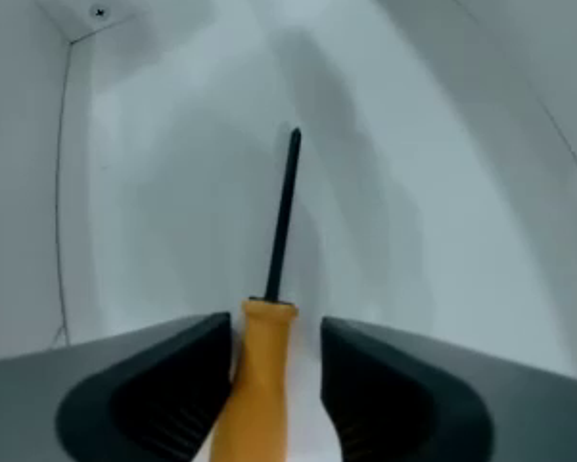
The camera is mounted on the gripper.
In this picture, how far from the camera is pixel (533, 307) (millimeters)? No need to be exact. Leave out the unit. 123
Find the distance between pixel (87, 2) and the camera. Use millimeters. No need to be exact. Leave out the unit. 134
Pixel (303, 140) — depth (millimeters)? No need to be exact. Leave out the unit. 146
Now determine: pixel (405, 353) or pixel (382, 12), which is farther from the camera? pixel (382, 12)
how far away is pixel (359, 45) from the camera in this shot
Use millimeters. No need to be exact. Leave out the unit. 154
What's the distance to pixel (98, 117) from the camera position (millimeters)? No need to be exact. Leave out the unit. 155
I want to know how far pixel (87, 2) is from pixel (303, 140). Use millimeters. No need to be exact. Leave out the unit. 180
